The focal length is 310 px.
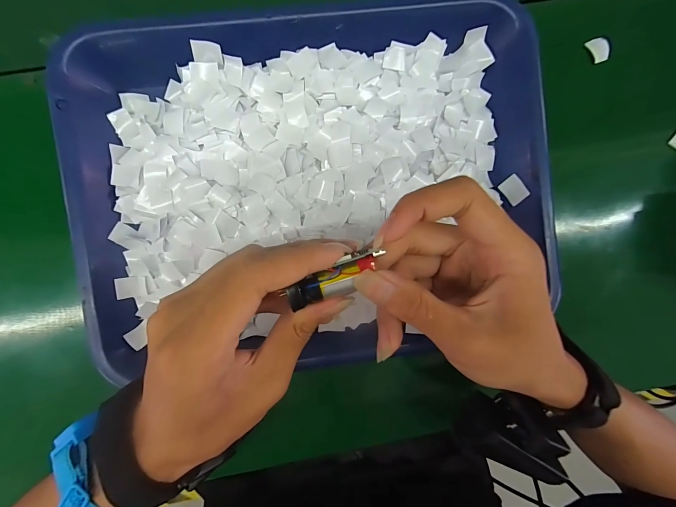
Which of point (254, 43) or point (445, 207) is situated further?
point (254, 43)

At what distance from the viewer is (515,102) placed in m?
0.230

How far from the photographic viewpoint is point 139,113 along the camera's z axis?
0.230 metres

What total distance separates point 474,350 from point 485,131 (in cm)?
18.0

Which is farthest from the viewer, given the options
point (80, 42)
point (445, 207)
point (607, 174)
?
point (607, 174)

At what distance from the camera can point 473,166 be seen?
9.58 inches

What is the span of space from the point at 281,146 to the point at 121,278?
15.0 cm

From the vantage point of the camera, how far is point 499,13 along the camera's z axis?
8.60 inches

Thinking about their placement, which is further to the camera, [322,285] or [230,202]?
[230,202]

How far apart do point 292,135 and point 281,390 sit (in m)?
0.177

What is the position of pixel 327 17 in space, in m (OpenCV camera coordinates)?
(-0.007, -0.162, 0.210)

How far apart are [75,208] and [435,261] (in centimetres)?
23.8

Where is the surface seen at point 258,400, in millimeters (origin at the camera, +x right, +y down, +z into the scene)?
(-39, 72, 150)

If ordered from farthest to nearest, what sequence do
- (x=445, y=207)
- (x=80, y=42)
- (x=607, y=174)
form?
(x=607, y=174), (x=80, y=42), (x=445, y=207)

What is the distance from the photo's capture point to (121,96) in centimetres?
23.0

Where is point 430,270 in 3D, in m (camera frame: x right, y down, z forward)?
(0.054, 0.010, 0.177)

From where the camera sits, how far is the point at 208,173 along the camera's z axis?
0.227m

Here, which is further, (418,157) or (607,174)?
(607,174)

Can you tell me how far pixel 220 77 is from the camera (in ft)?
0.737

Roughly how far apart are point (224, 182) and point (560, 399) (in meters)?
0.251

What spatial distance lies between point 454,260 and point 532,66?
0.167 meters

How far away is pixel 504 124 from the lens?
23.8 centimetres

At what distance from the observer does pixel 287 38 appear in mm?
217
